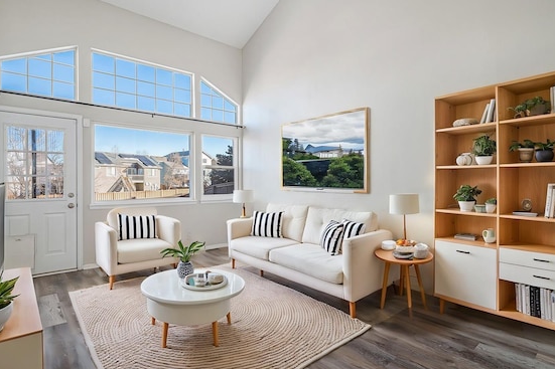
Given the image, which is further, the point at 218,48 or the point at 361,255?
the point at 218,48

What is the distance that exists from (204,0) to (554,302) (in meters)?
5.42

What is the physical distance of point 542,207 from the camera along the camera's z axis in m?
2.53

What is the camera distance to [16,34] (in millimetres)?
3968

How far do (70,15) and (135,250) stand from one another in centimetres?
321

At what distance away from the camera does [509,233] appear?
2566 mm

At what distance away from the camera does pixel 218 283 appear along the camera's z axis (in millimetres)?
2533

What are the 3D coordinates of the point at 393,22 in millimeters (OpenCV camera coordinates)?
(1307, -1820, 3471)

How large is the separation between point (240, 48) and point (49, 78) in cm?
300

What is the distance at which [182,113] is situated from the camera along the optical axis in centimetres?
534

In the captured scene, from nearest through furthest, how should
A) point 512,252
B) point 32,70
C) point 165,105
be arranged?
point 512,252
point 32,70
point 165,105

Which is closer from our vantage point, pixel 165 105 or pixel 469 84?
pixel 469 84

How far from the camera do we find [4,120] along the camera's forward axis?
3900 millimetres

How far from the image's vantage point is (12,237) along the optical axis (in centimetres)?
399

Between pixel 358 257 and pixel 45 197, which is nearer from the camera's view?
pixel 358 257

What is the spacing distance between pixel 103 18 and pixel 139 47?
54 centimetres

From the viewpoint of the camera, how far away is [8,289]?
172 centimetres

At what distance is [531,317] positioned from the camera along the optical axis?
2286mm

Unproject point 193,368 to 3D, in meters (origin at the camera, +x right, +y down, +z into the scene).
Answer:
(-0.53, 1.19, 2.09)

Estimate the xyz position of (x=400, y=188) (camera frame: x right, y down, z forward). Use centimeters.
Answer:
(138, 5, 346)

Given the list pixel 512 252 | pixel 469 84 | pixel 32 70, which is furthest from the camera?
pixel 32 70

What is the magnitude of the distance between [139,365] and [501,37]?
3.88 metres

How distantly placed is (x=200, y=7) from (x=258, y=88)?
1475 mm
